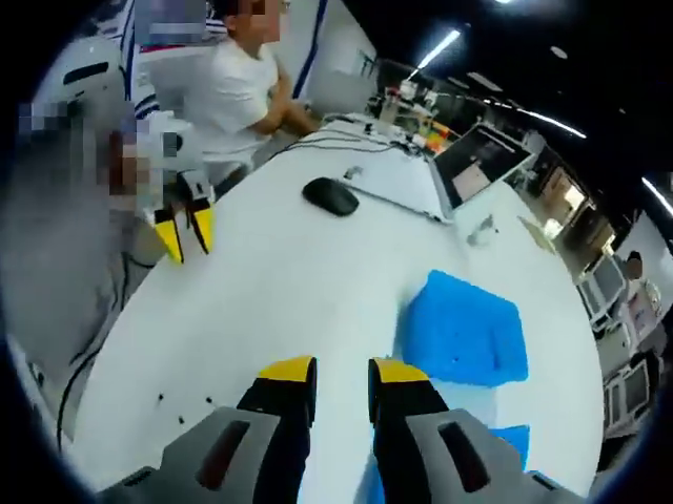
Question: What's the distance to the white tabletop at x=285, y=284 from the camera position in centimetres? Number only.
Answer: 24.9

Question: What's the z-distance of the surface at x=244, y=330 from the camera in centimetres? Number only.
Answer: 19.8

Question: Of the surface at x=504, y=288 and the surface at x=518, y=219, which one is farther from the camera?
Answer: surface at x=518, y=219

